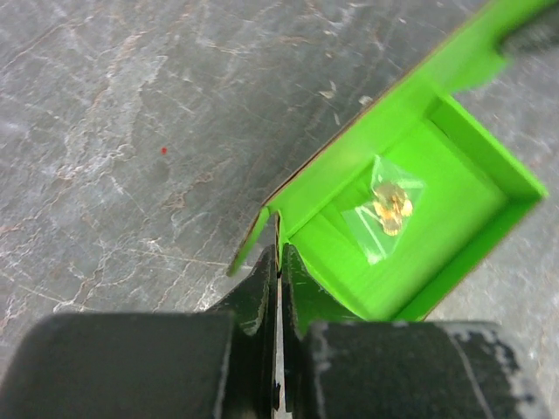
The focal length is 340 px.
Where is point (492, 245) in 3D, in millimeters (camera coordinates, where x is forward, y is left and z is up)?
(195, -119, -20)

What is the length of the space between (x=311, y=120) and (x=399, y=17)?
0.315ft

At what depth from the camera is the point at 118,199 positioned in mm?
203

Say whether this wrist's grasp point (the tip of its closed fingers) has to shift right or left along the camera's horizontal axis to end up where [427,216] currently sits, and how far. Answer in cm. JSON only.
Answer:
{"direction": "right", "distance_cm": 9.0}

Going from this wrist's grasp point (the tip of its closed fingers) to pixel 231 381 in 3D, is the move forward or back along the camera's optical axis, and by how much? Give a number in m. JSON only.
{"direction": "back", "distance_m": 0.108}

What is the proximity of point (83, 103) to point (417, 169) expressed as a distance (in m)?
0.208

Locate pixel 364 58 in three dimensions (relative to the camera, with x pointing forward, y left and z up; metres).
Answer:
(0.225, -0.053, 0.101)

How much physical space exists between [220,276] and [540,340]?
0.697 feet

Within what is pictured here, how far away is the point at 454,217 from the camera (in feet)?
0.688

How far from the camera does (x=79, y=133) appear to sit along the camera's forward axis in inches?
8.02

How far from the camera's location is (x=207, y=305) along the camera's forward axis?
0.204 metres

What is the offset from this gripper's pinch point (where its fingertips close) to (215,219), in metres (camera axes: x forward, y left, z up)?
(0.059, 0.040, 0.014)

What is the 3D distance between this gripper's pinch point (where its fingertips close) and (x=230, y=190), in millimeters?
75

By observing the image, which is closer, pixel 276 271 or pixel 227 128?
pixel 276 271

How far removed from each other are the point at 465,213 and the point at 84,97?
9.58 inches

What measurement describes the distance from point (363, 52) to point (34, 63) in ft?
0.672

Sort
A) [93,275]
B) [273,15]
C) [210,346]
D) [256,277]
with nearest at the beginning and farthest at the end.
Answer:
[210,346] < [256,277] < [93,275] < [273,15]

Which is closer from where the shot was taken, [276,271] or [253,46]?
[276,271]

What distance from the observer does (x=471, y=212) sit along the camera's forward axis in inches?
8.27

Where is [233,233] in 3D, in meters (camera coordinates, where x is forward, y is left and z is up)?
(0.208, 0.031, -0.014)

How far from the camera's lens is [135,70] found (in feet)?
0.689

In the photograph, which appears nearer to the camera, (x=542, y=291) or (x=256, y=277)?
(x=256, y=277)

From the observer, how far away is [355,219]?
0.203 metres

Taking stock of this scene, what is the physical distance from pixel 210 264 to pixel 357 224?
0.091m

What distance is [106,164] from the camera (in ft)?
0.669

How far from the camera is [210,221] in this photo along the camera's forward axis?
208mm

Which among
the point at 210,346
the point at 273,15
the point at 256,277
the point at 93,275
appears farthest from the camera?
the point at 273,15
